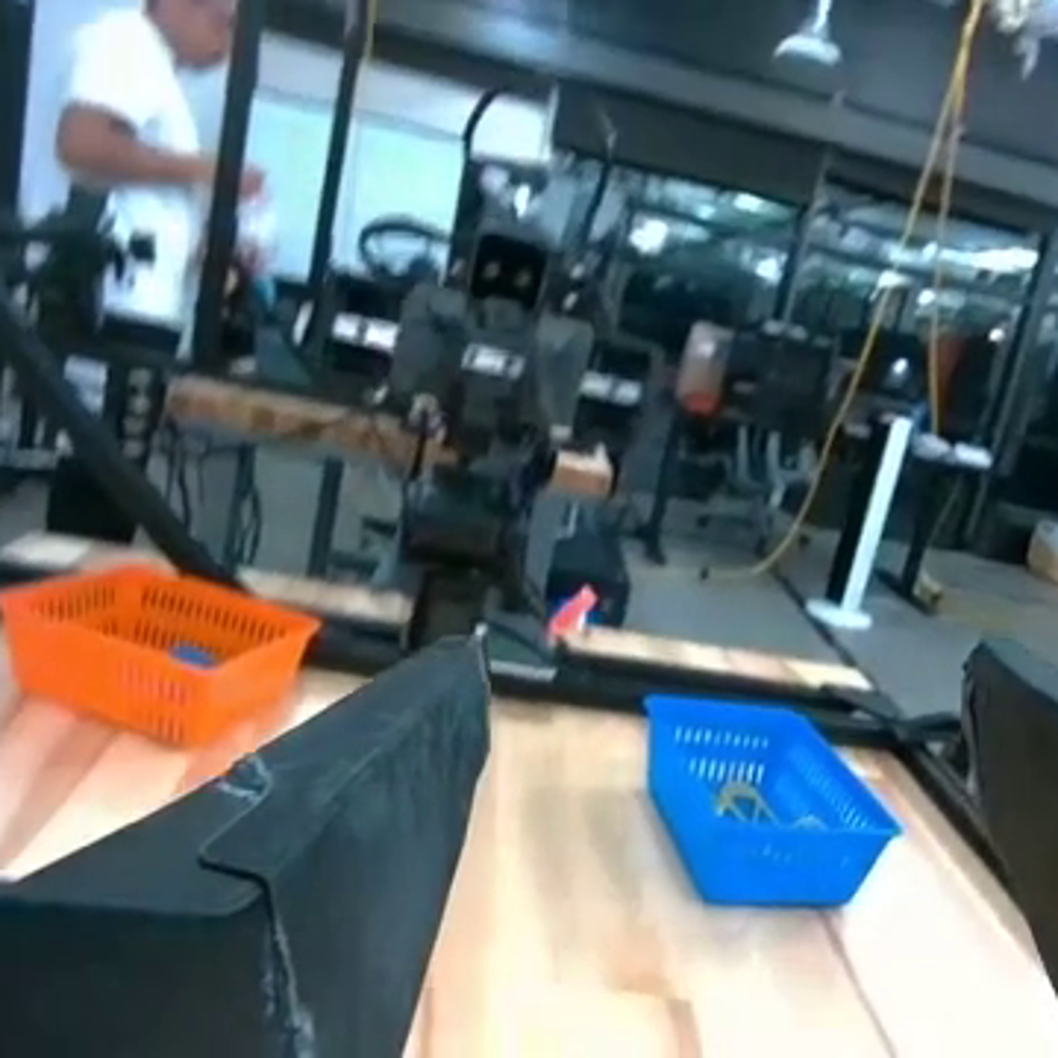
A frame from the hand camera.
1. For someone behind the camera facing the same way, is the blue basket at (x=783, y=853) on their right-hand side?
Yes
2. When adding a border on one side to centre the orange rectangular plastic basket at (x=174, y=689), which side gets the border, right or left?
Left
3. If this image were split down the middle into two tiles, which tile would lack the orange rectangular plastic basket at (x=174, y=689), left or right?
Right
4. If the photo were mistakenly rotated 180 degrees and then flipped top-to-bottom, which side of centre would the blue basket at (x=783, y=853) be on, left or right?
Left
